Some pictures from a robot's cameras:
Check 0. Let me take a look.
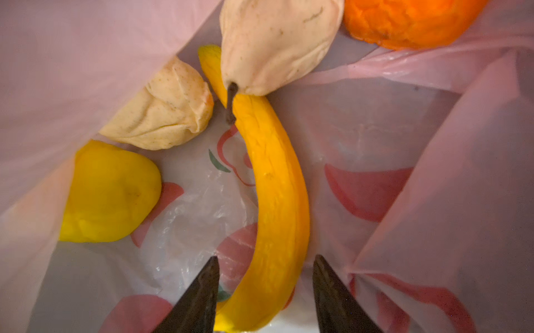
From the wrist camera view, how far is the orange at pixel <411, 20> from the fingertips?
I'd put it at 5 in.

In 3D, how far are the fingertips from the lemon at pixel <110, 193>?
Something like 4 in.

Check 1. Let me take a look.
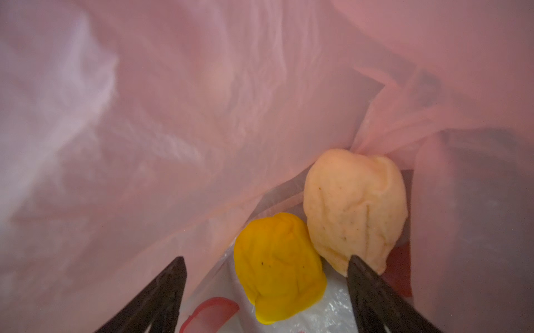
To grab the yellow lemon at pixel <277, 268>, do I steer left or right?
Right for the yellow lemon at pixel <277, 268>.

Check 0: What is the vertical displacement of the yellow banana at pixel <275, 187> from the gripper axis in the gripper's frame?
I'd say 1 in up.

